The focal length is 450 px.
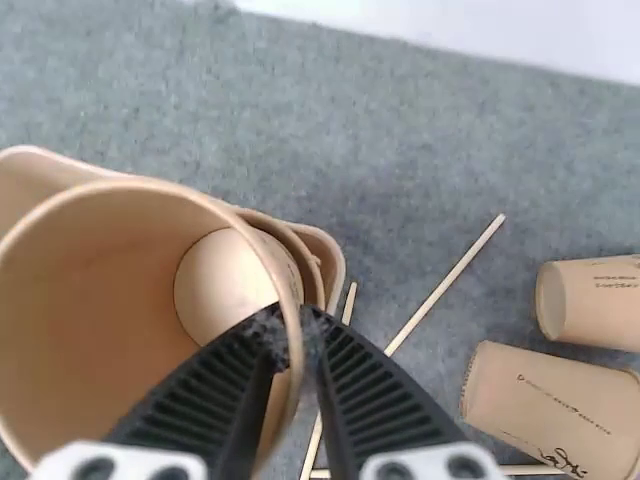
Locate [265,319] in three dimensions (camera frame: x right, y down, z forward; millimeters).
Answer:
(-17, 21, 117)

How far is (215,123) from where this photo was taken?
1.197 ft

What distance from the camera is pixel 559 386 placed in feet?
0.829

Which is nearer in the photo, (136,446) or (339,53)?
(136,446)

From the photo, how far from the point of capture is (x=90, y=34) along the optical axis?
387 millimetres

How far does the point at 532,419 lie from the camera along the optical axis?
24.9cm

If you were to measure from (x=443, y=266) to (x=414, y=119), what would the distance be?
0.124m

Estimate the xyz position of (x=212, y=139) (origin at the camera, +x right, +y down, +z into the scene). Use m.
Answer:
(-0.094, -0.081, 0.361)

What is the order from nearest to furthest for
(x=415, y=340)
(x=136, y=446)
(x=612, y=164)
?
1. (x=136, y=446)
2. (x=415, y=340)
3. (x=612, y=164)

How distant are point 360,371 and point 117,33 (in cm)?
40.0

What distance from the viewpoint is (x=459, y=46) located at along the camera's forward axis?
38.7 cm

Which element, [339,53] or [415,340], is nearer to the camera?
[415,340]

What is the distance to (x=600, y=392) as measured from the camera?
0.248 m

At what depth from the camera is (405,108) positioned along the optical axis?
0.370 meters

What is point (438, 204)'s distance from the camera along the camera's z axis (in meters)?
0.348

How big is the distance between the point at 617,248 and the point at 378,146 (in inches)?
7.74

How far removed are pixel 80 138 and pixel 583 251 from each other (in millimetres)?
399
